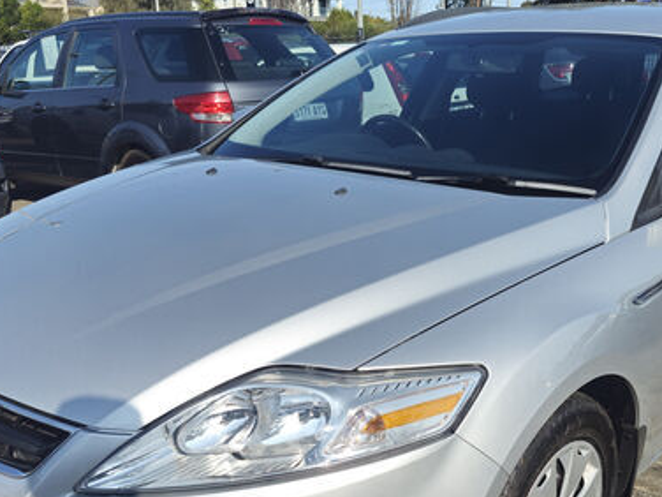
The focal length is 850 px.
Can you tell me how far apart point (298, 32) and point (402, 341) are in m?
5.64

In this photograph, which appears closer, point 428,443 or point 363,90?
point 428,443

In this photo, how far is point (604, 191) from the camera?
2347mm

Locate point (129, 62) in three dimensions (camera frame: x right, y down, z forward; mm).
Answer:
(-1512, -1389, 6610)

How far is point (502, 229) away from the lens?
215 cm

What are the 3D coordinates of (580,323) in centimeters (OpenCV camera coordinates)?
(59, 18, 196)

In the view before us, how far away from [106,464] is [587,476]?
1209 mm

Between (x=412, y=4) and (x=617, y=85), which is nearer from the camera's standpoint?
(x=617, y=85)

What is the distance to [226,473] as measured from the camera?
1601mm

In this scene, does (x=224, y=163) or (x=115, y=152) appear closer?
(x=224, y=163)

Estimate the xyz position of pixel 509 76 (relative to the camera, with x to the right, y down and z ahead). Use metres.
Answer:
(0.62, -0.59, 2.99)

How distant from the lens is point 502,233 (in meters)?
2.13

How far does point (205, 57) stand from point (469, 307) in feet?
16.1

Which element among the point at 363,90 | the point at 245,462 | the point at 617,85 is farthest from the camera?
the point at 363,90

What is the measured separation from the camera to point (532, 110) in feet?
9.15

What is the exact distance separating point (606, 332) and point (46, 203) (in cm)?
187

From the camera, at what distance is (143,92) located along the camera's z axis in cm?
647

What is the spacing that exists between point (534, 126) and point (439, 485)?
1449mm

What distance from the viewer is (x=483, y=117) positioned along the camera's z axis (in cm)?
287

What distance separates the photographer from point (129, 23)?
22.0 feet

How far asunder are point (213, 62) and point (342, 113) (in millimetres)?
3308

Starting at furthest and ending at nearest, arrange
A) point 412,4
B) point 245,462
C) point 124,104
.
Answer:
point 412,4 → point 124,104 → point 245,462

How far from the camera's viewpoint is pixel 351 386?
1672 mm
